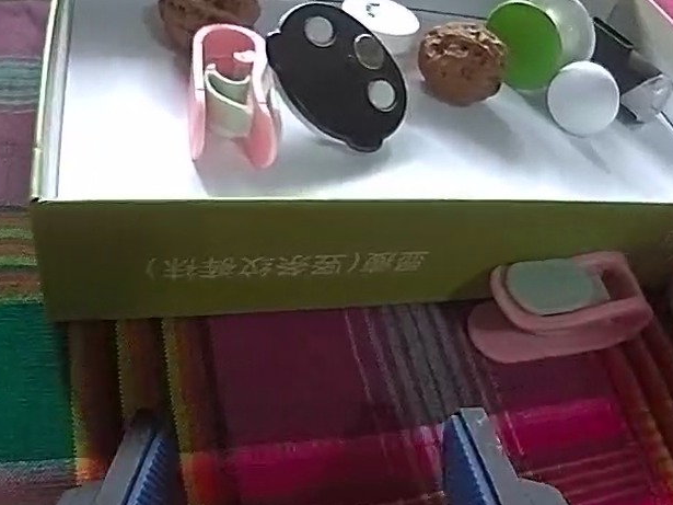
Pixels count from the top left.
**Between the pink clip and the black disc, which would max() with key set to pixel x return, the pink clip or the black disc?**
the black disc

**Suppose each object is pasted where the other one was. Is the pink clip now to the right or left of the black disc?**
right

